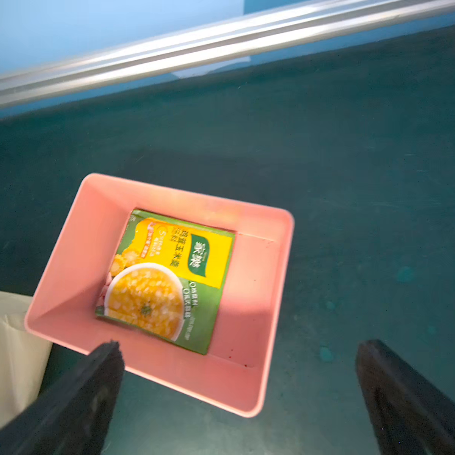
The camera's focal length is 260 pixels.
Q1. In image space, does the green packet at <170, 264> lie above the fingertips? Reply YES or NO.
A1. YES.

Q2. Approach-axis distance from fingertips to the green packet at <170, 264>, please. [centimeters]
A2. Approximately 19.4 cm.

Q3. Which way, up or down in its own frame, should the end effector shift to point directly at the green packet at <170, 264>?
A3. It's down in the gripper's frame.

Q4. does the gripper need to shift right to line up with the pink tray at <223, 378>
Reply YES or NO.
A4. NO.

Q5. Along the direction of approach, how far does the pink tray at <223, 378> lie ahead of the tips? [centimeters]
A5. About 9.0 cm, forward only.

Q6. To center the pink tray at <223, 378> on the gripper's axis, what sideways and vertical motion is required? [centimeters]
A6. Shift 1.5 cm left and 14.2 cm down.

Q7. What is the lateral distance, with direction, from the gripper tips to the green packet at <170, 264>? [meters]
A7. 0.084 m left or so.

